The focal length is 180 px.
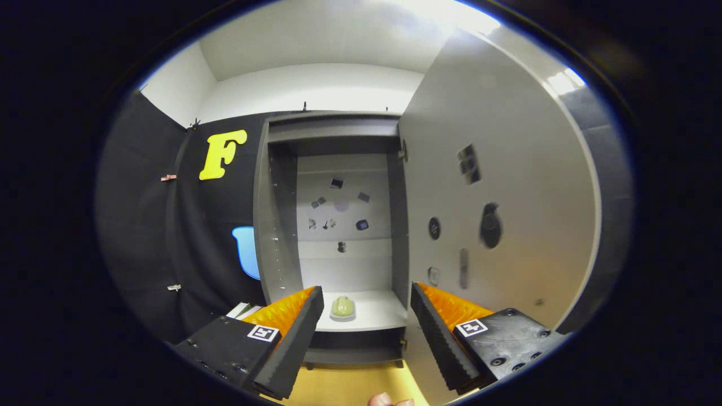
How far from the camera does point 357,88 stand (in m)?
0.96

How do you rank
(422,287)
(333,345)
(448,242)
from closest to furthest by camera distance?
(422,287)
(448,242)
(333,345)

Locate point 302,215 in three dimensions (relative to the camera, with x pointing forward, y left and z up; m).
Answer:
(0.662, 0.236, -0.020)

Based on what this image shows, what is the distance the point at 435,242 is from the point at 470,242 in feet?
0.30

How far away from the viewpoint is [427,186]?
0.31 metres

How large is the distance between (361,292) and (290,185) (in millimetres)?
518

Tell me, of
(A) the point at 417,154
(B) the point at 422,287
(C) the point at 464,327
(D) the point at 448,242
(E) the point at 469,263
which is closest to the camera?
(C) the point at 464,327

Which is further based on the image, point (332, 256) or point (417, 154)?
point (332, 256)

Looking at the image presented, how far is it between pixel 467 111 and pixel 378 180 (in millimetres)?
539

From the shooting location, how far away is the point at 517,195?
121mm

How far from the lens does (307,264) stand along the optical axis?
2.105 ft

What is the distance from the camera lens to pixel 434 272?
281 mm

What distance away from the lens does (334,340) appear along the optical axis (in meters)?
0.50

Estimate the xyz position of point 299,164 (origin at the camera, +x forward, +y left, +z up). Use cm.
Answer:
(68.3, 26.0, 20.7)

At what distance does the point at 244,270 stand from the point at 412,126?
3.070 feet

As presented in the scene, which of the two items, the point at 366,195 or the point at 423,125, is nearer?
the point at 423,125

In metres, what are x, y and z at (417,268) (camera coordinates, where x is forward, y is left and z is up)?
(0.354, -0.107, -0.138)

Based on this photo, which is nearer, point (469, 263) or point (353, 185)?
point (469, 263)

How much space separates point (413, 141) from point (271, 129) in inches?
13.60

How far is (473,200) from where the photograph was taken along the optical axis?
18.8cm

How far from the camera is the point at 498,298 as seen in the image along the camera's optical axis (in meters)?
0.13

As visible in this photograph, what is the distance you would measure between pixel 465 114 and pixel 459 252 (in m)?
0.20

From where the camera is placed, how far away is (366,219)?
680mm
